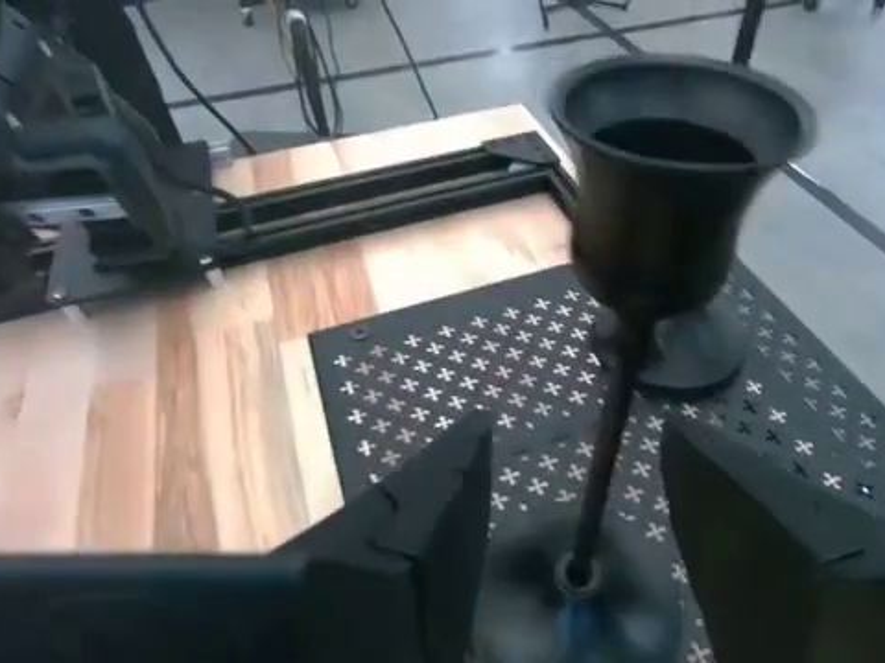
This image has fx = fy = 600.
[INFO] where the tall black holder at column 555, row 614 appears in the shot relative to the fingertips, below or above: below
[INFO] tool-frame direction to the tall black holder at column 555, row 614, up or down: down
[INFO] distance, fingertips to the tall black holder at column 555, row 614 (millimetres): 112
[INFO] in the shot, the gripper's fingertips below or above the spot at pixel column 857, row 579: above
